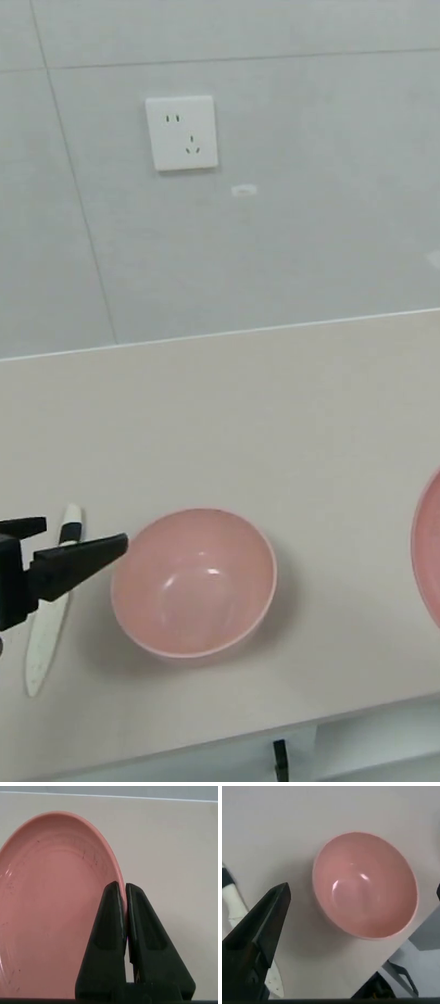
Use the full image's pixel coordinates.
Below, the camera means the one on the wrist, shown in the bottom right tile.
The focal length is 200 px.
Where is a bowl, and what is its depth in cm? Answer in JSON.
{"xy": [365, 885], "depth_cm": 32.2}
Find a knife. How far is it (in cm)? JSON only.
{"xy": [224, 889], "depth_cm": 24.5}
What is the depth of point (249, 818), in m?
0.300
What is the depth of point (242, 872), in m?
0.271
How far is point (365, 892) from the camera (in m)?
0.321
